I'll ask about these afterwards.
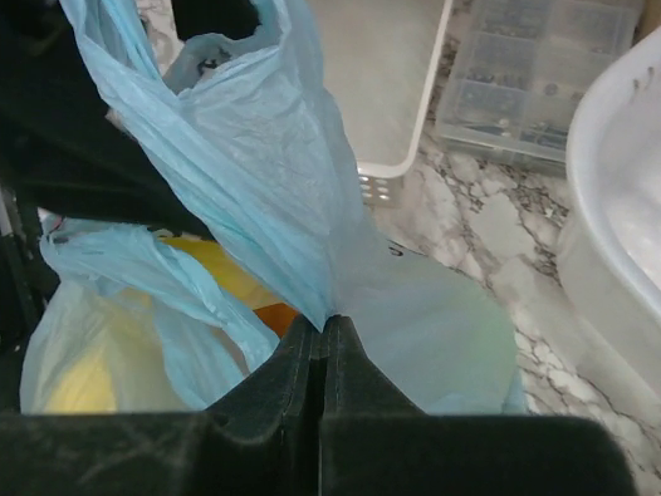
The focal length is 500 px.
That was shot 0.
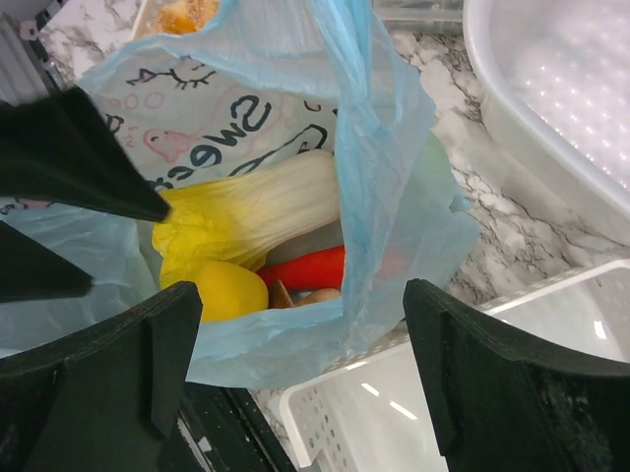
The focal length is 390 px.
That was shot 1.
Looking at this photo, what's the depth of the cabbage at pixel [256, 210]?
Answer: About 14.2 inches.
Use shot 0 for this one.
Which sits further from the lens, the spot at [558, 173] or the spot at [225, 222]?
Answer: The spot at [558, 173].
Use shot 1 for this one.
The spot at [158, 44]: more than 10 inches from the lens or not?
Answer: No.
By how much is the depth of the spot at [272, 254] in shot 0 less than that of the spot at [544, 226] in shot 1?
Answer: 8.9 inches.
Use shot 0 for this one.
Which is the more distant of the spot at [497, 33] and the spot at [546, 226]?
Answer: The spot at [497, 33].
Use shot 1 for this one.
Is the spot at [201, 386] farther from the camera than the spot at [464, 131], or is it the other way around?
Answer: The spot at [201, 386].
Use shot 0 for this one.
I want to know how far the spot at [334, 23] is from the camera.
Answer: About 19.9 inches.
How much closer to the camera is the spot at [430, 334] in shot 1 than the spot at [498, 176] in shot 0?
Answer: 11.7 inches.
